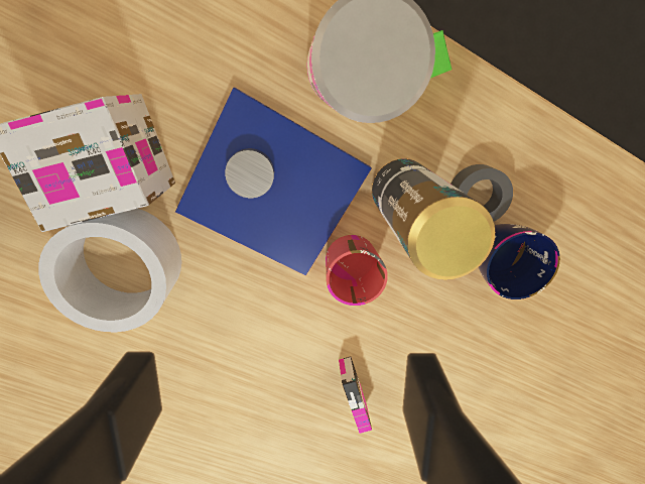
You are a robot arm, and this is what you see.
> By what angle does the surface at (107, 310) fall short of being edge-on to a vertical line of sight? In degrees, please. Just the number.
0
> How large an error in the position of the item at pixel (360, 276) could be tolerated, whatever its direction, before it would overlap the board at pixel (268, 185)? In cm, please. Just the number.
0.6
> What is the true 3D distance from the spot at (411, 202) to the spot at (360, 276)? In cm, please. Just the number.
15.0
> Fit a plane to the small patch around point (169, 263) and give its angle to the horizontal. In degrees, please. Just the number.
90
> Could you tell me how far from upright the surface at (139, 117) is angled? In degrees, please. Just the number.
0
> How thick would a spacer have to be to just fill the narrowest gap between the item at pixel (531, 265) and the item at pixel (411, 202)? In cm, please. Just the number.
5.8
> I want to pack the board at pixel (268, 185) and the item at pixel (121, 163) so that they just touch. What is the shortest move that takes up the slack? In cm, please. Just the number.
1.0
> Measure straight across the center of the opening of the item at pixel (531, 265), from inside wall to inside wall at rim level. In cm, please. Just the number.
6.0
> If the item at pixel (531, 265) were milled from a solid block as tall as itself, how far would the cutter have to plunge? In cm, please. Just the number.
4.1
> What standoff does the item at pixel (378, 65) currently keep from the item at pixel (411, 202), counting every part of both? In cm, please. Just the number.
5.2
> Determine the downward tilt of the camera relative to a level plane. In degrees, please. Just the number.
68
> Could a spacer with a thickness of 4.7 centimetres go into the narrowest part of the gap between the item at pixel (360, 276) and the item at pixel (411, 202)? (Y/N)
N
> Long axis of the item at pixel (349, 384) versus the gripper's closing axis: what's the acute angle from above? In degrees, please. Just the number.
73
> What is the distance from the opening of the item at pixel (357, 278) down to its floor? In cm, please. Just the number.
4.1
